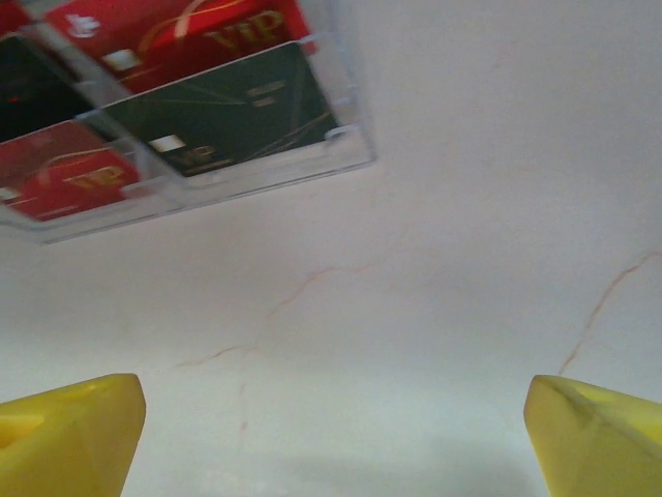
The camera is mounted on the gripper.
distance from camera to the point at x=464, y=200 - 7 inches
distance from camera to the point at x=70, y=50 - 6 inches
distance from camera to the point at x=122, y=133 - 7 inches
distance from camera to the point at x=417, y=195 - 7 inches
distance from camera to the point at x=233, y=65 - 6 inches
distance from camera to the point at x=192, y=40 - 6 inches
